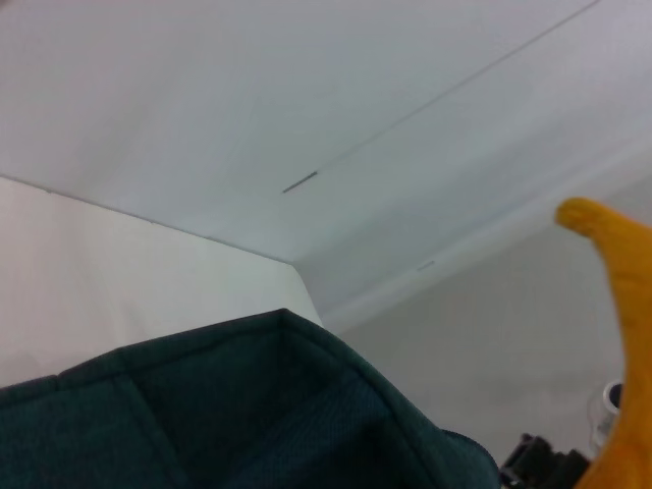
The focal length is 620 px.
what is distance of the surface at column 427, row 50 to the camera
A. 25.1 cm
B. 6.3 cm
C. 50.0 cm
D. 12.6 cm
C
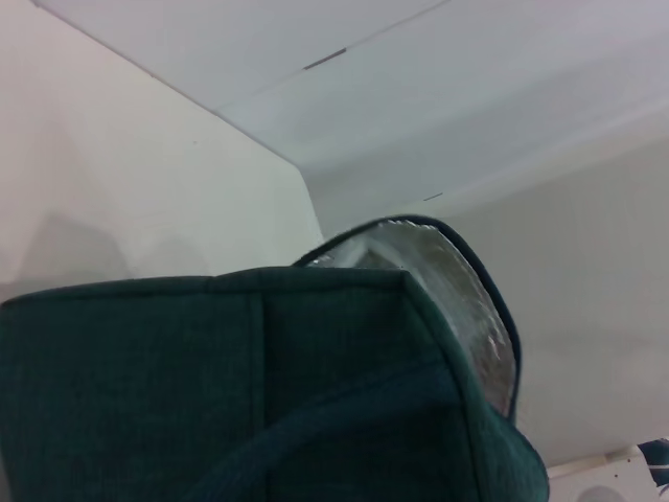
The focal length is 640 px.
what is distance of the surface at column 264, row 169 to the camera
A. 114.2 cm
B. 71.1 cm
B
